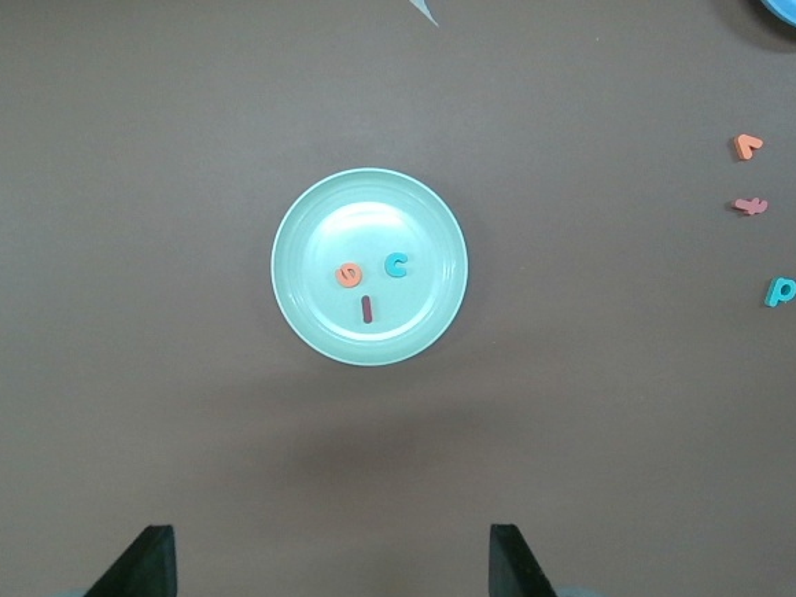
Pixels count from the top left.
Query: Relative move from jaws to the blue plate @ x=368, y=250, in m?
Result: 0.010 m right, 0.115 m up, 0.397 m forward.
